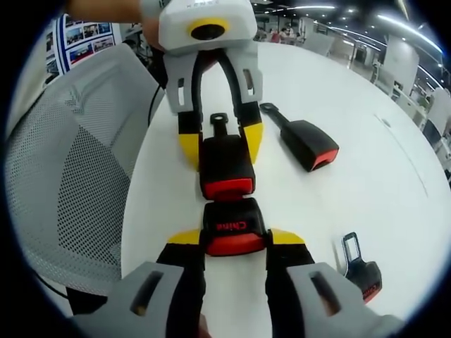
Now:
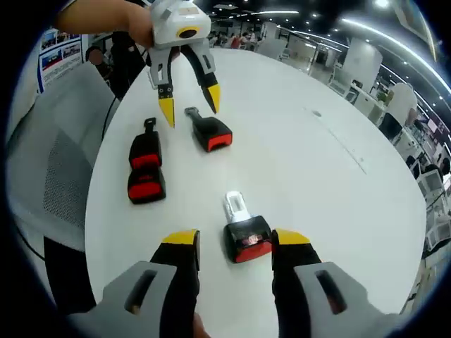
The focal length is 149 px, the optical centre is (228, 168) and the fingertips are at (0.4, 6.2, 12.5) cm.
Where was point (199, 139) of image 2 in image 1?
[296, 151]
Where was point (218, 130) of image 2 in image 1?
[323, 143]
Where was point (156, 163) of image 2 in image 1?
[247, 190]
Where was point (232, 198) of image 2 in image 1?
[350, 243]
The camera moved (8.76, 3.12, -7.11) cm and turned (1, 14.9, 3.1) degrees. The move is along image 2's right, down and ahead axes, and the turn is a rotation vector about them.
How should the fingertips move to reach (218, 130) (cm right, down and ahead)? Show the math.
Match in image 1: (323, 143)
Lens distortion: too large to triangulate
Depth ≈ 24.6 cm
Right of the camera ≈ -1.6 cm
Down from the camera ≈ -6.5 cm
Offset = (right, down, depth) - fingertips = (-1.6, -6.5, 24.6) - (0.4, 6.2, 12.5) = (-2.0, -12.7, 12.1) cm
If I closed now, would that point be between the fingertips? no
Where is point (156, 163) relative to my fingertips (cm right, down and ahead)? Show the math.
Match in image 1: (247, 190)
Lens distortion: too large to triangulate
Depth ≈ 19.5 cm
Right of the camera ≈ -10.3 cm
Down from the camera ≈ -0.8 cm
Offset = (right, down, depth) - fingertips = (-10.3, -0.8, 19.5) - (0.4, 6.2, 12.5) = (-10.7, -7.0, 7.0) cm
If I closed now, would that point be between the fingertips? no
